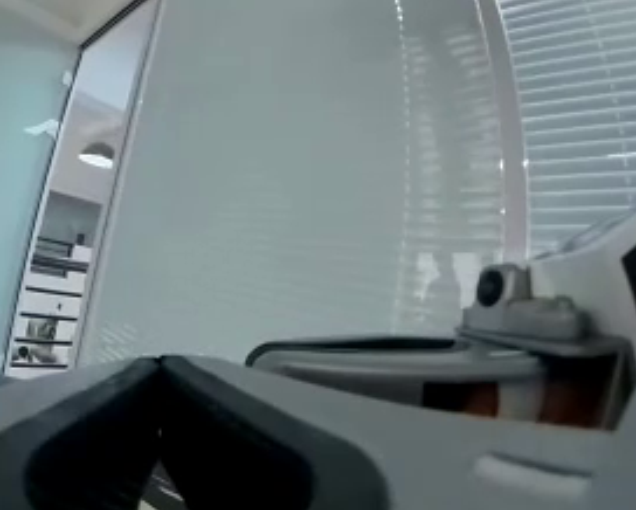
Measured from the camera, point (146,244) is 0.911 m away.
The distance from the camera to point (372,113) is 0.665 m.
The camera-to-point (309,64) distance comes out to 0.740 m.
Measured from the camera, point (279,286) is 0.712 m away.
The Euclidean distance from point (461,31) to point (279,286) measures 0.584 m.
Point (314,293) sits 0.676 m from the camera.
